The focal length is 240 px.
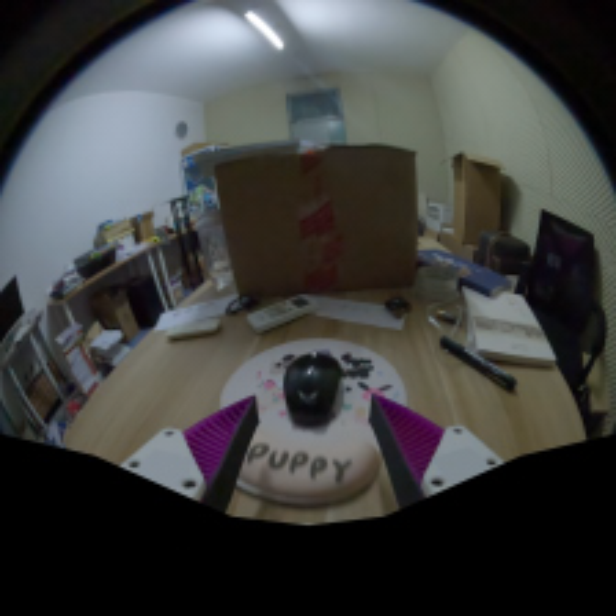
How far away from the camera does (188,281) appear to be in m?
2.692

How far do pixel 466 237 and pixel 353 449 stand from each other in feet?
6.974

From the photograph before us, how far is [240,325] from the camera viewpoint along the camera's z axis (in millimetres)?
457

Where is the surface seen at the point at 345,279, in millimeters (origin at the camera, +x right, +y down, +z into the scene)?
(81, -62, 525)

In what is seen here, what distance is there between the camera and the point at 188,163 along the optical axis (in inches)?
109.83

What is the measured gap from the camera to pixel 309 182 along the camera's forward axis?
429 mm

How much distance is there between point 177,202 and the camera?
2.104 meters

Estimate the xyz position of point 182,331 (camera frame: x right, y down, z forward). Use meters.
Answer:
(-0.251, 0.048, 0.434)

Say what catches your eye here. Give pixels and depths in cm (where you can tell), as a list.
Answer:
- pen [474, 364]: 27.2 cm
- black mouse [312, 383]: 25.3 cm
- wooden desk [166, 386]: 31.1 cm
- large cardboard box [317, 215]: 46.0 cm
- dark monitor [567, 276]
- notebook [510, 334]: 29.1 cm

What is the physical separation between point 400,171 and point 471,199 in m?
1.719

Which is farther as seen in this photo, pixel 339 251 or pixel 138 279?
pixel 138 279

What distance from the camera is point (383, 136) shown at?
2.810 metres

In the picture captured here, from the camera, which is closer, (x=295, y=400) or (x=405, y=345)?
(x=295, y=400)

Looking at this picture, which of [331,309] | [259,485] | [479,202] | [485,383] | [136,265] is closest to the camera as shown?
[259,485]

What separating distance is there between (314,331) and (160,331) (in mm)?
349

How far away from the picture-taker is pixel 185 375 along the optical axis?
1.095 ft

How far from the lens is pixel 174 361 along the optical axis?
1.206 ft

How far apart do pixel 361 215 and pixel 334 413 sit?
1.229 feet
